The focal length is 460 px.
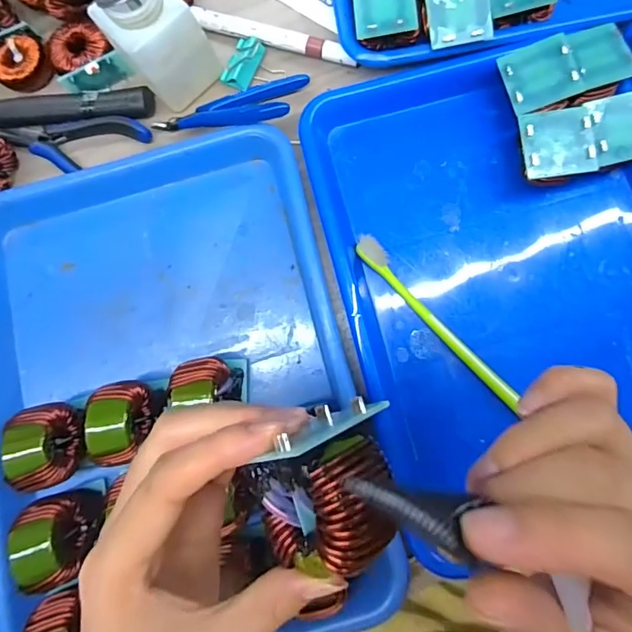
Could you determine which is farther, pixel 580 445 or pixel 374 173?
pixel 374 173

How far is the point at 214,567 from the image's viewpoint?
0.745 feet

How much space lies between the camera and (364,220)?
0.338 m

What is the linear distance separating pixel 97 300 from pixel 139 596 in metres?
0.241

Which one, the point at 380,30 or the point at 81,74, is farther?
the point at 81,74

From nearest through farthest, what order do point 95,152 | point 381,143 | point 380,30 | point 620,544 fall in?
point 620,544
point 380,30
point 381,143
point 95,152

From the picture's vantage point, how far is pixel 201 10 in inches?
13.66

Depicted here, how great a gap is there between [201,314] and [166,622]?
207 mm

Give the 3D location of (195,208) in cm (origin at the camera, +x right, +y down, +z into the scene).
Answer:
(-9.0, -8.6, 35.1)

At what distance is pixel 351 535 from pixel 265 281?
21.5 cm

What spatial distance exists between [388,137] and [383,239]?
0.082 metres

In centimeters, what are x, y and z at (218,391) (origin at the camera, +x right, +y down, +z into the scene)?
(-6.0, 4.3, 31.3)

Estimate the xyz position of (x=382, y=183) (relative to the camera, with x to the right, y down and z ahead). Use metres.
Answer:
(0.052, -0.104, 0.340)

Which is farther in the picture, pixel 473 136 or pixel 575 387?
pixel 473 136

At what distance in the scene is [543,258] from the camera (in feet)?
1.072

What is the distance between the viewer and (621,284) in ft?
1.044

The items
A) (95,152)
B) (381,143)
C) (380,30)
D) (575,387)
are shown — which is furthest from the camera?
(95,152)

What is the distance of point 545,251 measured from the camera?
326 millimetres

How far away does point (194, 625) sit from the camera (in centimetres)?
17.6

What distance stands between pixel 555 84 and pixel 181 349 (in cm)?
32.4

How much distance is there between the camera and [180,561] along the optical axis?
0.691 ft

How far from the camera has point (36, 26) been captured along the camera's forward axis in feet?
1.251

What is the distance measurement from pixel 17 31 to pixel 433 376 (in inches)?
16.59
